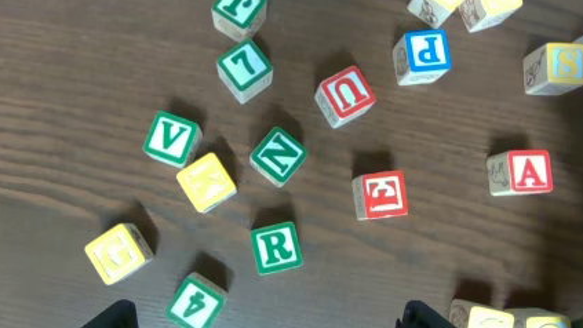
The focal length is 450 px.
distance camera to the spot at pixel [268, 159] (m) = 0.303
distance between the spot at pixel [540, 121] and the spot at pixel [487, 126] (m) = 0.043
the spot at pixel [546, 171] depth (from camera) (m) = 0.319
distance the spot at pixel [397, 159] to the spot at pixel [130, 47] (m) = 0.220
Distance (the spot at pixel [230, 0], the spot at pixel [268, 159]) (m) = 0.117
the spot at pixel [540, 121] depth from viewpoint (m) = 0.356
distance camera to the spot at pixel [230, 0] (m) = 0.318
